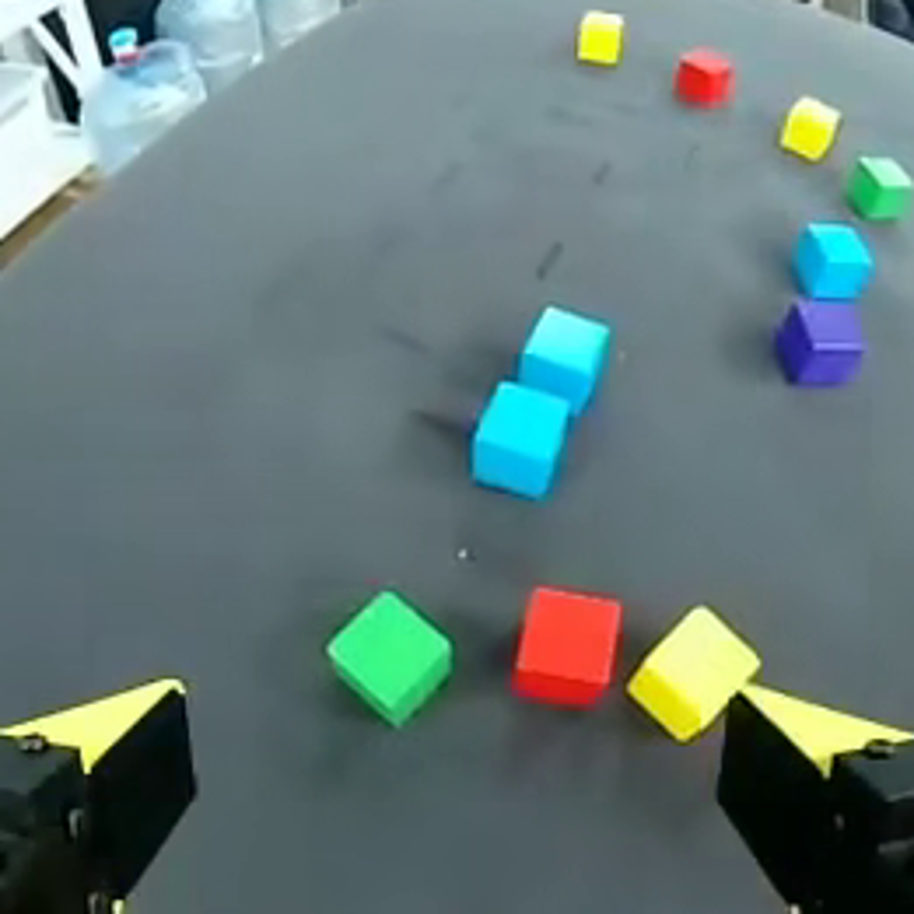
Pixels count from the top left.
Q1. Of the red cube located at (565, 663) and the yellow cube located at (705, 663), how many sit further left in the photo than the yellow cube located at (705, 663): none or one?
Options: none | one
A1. one

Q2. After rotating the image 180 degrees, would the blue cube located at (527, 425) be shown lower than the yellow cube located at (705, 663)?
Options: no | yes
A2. yes

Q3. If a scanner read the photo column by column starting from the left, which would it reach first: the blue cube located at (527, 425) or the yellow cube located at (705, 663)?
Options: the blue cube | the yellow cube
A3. the blue cube

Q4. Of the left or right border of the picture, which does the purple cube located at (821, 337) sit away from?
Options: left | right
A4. left

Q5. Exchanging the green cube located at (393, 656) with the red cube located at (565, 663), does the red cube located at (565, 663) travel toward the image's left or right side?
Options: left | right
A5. left

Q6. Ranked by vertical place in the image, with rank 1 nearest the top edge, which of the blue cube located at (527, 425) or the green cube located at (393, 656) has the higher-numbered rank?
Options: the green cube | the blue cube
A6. the green cube

